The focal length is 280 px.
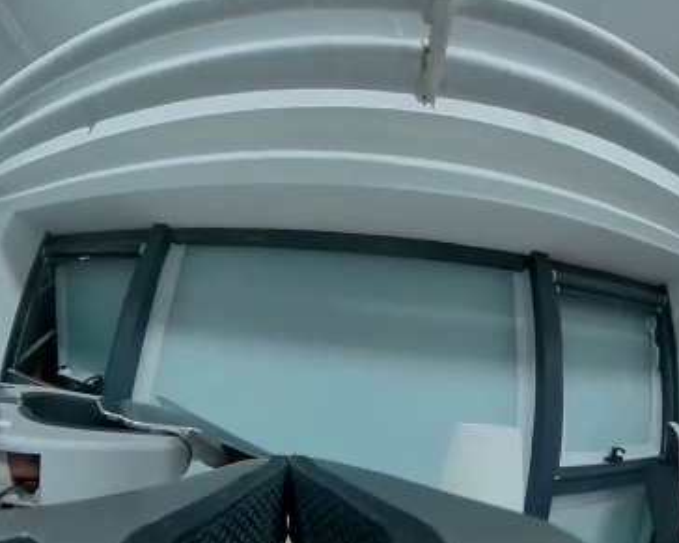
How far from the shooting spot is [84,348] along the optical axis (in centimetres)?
112.3

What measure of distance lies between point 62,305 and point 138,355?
2.878 feet

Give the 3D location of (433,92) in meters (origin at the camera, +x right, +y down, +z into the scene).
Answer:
(0.280, -0.516, 0.768)

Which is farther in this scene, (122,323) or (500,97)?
(122,323)

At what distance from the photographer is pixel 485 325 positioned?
1.07 metres

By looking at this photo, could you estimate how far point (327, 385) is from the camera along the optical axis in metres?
0.96

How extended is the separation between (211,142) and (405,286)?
3.078ft

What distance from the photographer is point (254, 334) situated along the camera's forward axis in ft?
3.40

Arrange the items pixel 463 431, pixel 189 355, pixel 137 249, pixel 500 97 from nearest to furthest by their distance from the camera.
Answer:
pixel 463 431, pixel 500 97, pixel 189 355, pixel 137 249

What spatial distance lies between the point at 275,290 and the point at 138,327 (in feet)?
2.02

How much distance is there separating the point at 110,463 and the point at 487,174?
1156 millimetres

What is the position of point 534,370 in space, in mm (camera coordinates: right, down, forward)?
(758, 345, 958)

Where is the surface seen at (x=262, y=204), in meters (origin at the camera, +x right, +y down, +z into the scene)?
(-0.277, -0.252, 1.011)

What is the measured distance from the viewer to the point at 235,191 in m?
0.95

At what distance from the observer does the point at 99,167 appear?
1019 mm

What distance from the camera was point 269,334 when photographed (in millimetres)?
1037

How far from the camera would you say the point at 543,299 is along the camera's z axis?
1010 mm

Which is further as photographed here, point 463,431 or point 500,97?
point 500,97

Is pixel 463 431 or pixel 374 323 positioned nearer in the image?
pixel 463 431

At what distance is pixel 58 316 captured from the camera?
1.20 metres

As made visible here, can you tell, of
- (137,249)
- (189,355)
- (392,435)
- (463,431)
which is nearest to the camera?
(463,431)

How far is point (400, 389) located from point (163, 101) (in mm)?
1299

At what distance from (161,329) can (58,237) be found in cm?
99.6
